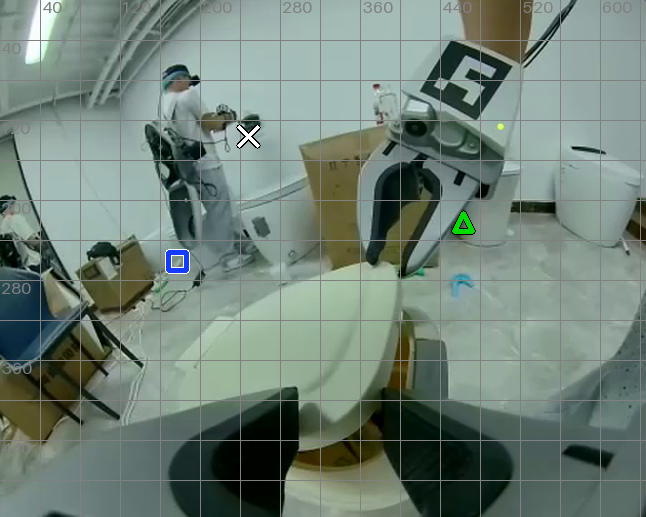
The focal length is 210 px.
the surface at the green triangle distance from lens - 1.1 metres.
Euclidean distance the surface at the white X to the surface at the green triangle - 2.0 metres.
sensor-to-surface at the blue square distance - 2.4 metres.
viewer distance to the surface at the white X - 1.9 metres.
